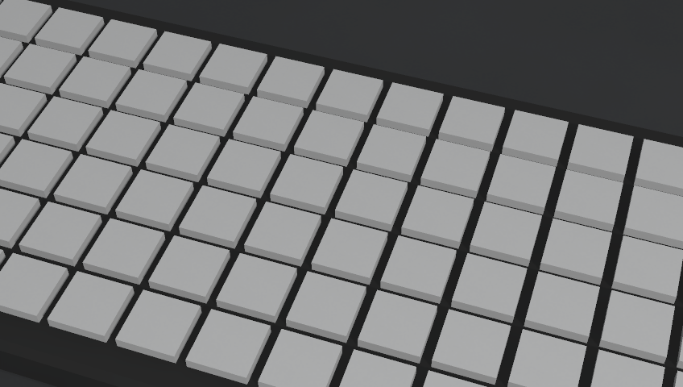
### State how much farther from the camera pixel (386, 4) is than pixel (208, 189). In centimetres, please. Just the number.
8.0

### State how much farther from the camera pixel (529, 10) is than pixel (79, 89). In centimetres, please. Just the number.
5.0

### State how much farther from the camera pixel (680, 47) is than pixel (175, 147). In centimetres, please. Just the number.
5.3

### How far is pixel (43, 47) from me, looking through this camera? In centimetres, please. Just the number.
34.1

